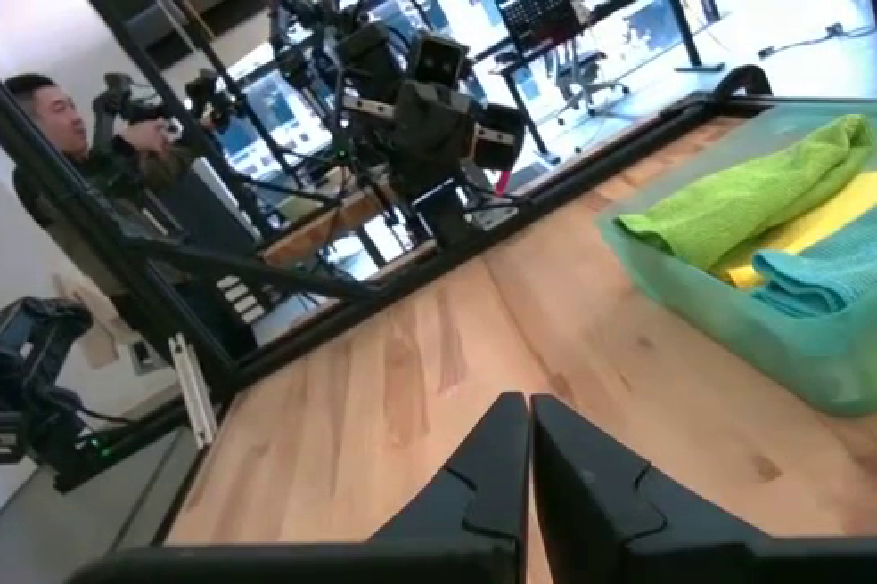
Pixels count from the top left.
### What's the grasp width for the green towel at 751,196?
5.2 centimeters.

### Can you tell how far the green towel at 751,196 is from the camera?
39.1 centimeters.

